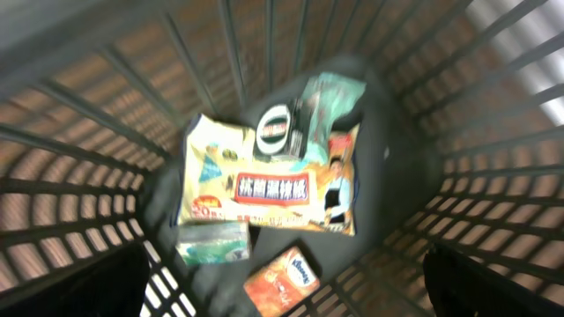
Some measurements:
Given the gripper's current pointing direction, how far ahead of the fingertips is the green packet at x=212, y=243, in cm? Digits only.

15.7

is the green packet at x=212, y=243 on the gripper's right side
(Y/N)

N

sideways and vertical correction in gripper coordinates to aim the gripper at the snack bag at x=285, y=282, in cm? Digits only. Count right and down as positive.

0.2, 19.3

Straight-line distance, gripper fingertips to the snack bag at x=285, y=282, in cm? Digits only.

24.8

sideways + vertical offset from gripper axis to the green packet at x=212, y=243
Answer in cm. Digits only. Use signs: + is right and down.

-7.3, 13.7

